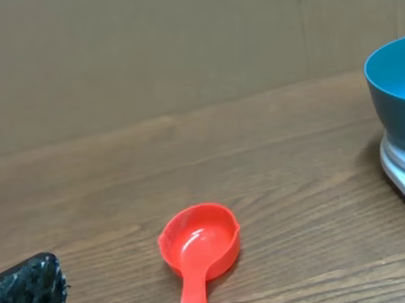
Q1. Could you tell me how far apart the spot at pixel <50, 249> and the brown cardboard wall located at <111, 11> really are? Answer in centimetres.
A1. About 31.5 cm.

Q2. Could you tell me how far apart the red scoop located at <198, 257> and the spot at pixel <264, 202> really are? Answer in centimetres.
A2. About 9.1 cm.

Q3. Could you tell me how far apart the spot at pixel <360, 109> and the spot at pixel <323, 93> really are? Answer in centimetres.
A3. About 7.6 cm.

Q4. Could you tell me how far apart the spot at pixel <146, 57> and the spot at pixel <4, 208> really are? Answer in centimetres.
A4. About 26.2 cm.

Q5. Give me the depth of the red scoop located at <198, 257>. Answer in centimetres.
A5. About 33.3 cm.

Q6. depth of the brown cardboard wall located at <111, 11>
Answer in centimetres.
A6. About 55.5 cm.

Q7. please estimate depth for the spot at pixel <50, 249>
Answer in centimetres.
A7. About 41.7 cm.

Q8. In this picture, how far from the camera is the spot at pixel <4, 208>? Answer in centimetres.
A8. About 51.0 cm.

